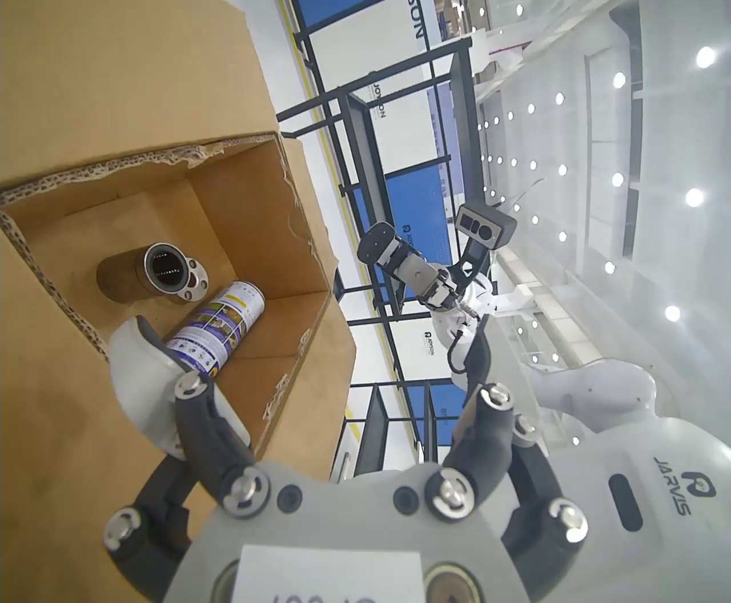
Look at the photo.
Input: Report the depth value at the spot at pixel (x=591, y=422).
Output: 47.1 cm
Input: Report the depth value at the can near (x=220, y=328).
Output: 32.7 cm
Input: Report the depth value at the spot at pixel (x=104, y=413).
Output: 12.2 cm
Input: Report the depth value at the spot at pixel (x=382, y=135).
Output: 267.5 cm
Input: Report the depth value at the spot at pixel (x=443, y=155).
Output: 263.9 cm
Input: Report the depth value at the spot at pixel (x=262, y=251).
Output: 42.2 cm
